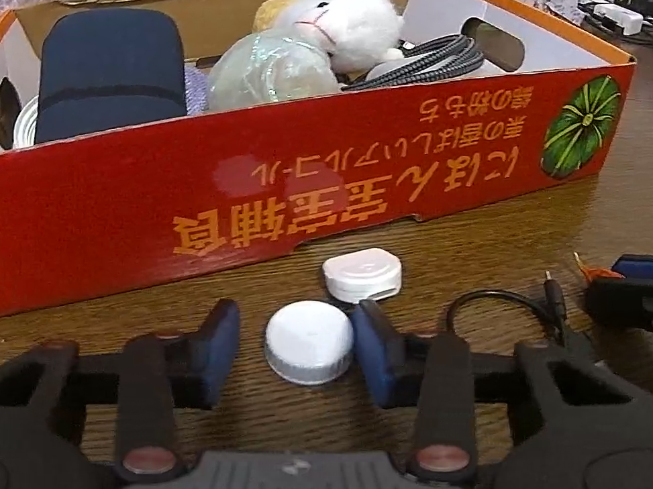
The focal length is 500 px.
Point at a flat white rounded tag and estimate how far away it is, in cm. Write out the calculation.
Pixel: (362, 273)
Endpoints: (325, 284), (402, 269)
Span in the image = √((402 - 325)² + (284 - 269)²) = 78 px
Real span ≈ 2.8 cm
Distance from the camera = focal length × real span / span in the image = 500 × 2.8 / 78 = 17.9 cm
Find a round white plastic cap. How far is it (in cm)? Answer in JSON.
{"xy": [309, 342], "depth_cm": 15.3}
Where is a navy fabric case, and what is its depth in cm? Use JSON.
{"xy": [111, 73], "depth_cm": 21.1}
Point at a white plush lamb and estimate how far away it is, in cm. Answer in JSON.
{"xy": [356, 20], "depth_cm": 25.1}
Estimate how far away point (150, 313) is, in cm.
17.5
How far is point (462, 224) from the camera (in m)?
0.218
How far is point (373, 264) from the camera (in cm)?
18.0
